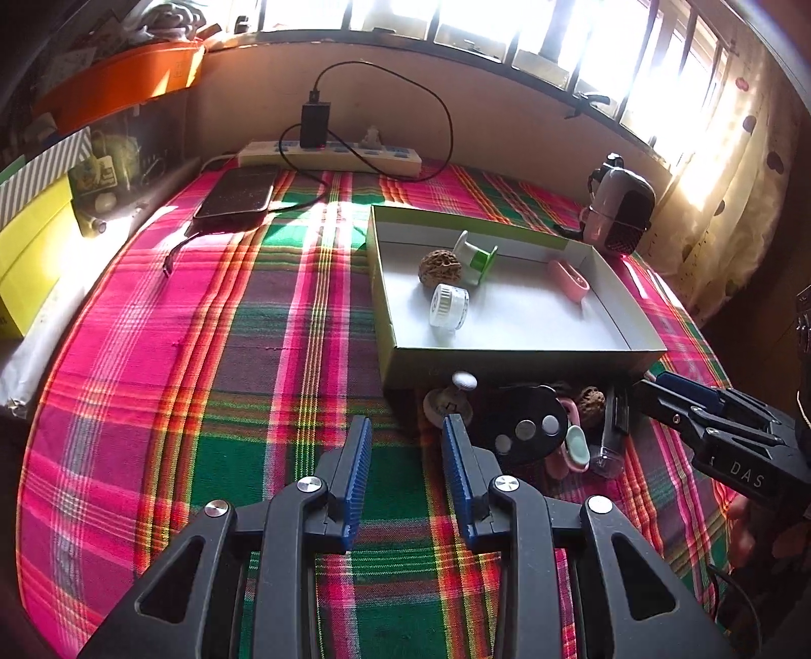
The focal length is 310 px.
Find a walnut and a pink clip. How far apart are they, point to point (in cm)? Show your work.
Walnut: pixel (440, 266), depth ≈ 20.9 cm
Pink clip: pixel (567, 278), depth ≈ 26.3 cm
Offset across the image ≈ 12.9 cm
Depth offset = 26.3 − 20.9 = 5.4 cm
Distance = √(offset across the image² + depth offset²) = √(12.9² + 5.4²) = 14.0 cm
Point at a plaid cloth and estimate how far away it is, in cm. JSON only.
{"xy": [190, 390], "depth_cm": 14.0}
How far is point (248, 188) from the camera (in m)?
0.27
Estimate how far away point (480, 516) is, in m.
0.07
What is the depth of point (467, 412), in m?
0.15
